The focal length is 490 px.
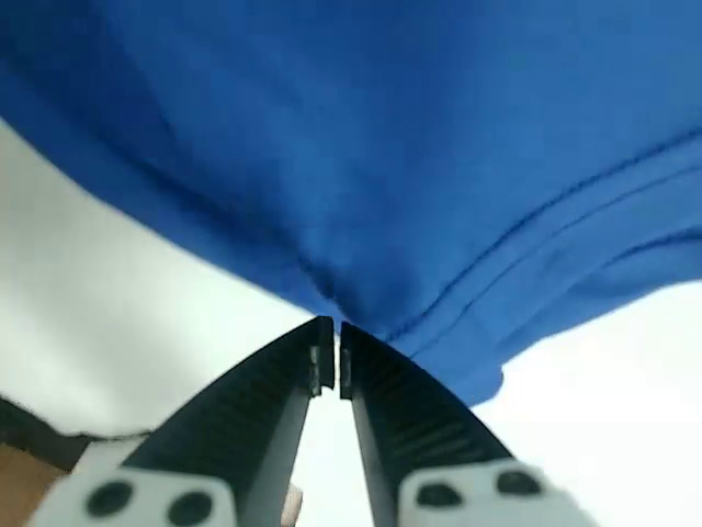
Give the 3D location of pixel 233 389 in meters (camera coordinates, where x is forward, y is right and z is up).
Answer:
(0.103, -0.027, -0.026)

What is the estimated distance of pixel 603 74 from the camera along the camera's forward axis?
0.120m

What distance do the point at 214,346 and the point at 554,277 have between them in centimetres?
12.8

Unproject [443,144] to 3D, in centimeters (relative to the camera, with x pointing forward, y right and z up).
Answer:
(13.3, 2.2, 3.2)

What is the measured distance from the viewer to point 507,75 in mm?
122

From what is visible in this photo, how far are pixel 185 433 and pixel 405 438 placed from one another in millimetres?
39

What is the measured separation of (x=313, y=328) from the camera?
0.129m

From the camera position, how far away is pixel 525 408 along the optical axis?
7.57 inches

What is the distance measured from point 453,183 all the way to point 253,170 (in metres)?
0.058

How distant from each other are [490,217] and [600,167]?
31 mm

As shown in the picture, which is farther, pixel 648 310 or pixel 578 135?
pixel 648 310

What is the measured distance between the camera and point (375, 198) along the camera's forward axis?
0.146 meters

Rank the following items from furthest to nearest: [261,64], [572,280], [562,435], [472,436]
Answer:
[562,435] → [572,280] → [261,64] → [472,436]

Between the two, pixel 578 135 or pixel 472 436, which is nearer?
pixel 472 436

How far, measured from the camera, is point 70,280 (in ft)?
0.604

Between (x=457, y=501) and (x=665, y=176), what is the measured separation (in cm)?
10.6

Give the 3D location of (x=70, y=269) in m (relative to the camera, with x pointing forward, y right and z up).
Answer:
(0.181, -0.106, -0.002)

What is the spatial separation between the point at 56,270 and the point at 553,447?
0.674 ft

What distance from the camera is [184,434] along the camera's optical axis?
0.089 metres

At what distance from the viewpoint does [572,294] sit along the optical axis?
153 millimetres

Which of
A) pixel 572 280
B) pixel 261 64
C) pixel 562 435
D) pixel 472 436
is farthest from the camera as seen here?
pixel 562 435

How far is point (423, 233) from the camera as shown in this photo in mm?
150

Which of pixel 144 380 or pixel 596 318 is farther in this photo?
pixel 144 380
